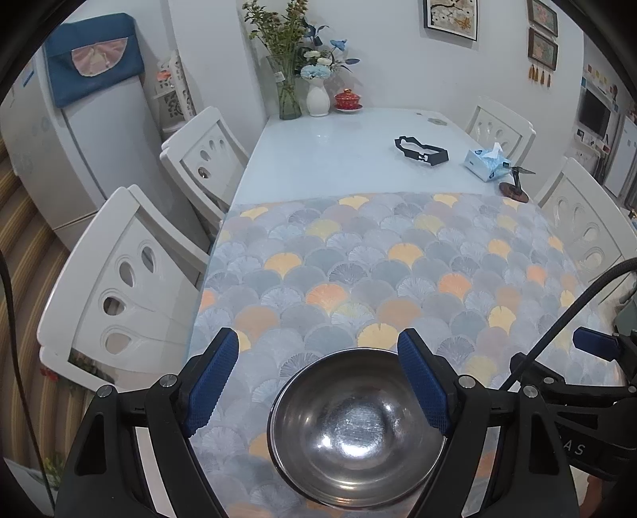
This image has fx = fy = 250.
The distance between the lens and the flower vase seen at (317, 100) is 77.1 centimetres.
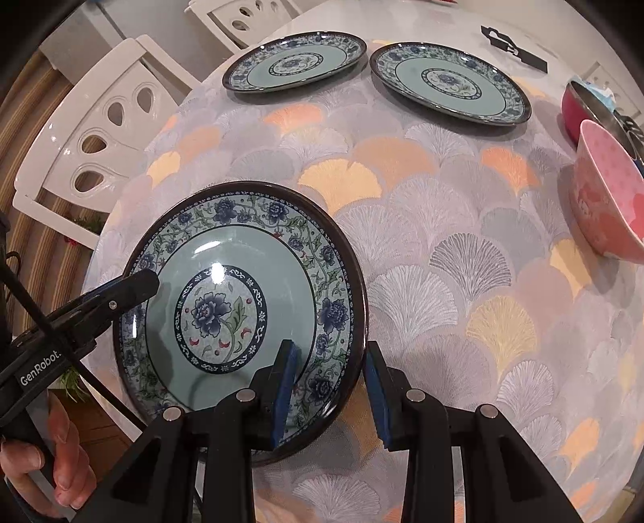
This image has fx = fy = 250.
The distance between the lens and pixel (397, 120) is 16.2 centimetres.
